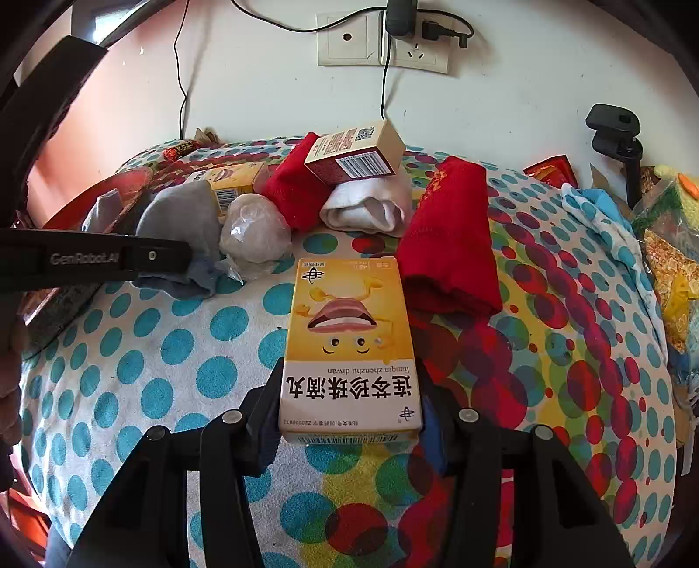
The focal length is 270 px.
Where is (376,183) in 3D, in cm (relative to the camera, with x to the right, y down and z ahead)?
(1.8, -7.4, 16.4)

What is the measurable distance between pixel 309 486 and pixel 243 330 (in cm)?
9.0

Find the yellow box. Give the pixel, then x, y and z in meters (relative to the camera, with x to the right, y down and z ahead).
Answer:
(349,344), at (0.000, 0.018, 0.102)

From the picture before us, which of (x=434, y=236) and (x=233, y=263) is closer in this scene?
(x=434, y=236)

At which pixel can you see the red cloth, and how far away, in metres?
(450, 244), 0.125 metres

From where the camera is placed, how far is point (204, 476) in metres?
0.048

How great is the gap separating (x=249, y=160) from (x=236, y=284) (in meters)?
0.231

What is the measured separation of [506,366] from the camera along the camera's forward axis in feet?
0.410

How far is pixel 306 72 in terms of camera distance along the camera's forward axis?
0.890ft

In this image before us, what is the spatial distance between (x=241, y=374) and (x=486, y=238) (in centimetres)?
15.0

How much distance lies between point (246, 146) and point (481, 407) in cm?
43.1

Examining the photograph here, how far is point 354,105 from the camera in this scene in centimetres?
30.1

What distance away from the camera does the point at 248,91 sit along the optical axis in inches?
11.90

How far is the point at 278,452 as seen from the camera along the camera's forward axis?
0.332ft

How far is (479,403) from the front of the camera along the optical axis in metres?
0.113

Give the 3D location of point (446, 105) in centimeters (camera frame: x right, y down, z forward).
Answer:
(12.7, -24.9, 26.7)

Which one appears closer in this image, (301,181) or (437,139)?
(301,181)

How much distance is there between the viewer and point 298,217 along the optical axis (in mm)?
176

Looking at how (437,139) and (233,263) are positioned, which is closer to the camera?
(233,263)
